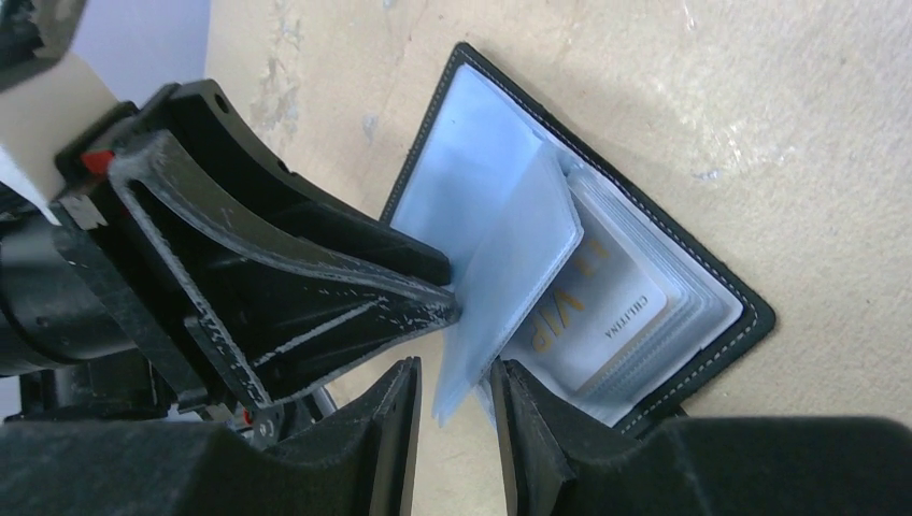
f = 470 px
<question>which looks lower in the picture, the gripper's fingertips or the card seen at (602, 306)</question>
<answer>the gripper's fingertips</answer>
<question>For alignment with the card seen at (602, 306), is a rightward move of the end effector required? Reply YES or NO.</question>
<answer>YES</answer>
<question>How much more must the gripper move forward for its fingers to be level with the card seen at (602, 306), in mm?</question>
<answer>16 millimetres</answer>
